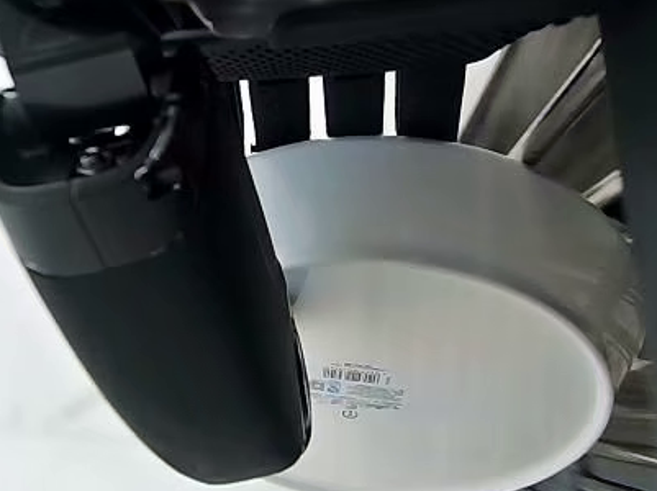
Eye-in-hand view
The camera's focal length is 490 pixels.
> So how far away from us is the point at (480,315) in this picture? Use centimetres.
12
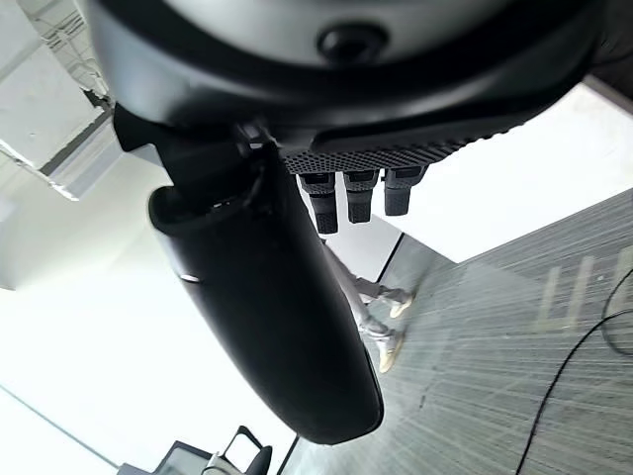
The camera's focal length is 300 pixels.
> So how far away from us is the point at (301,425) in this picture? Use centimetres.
7
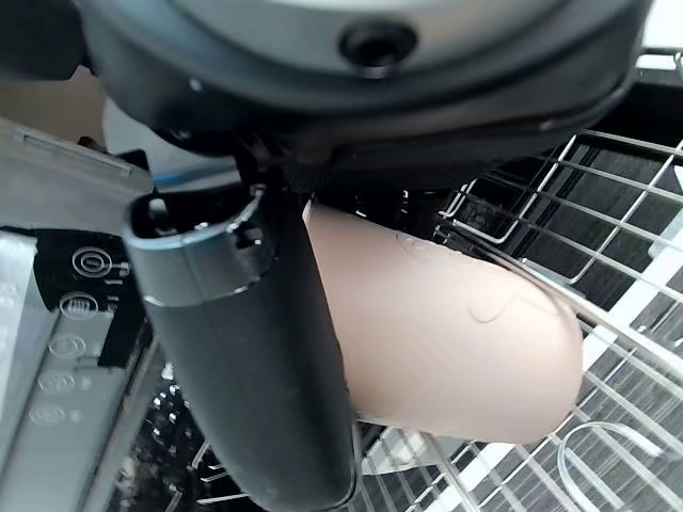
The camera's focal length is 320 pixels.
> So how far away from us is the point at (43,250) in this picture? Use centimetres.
13
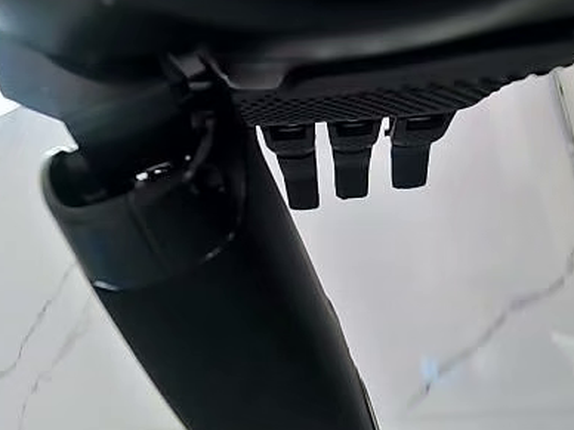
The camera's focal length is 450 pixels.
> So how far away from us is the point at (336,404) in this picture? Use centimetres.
8
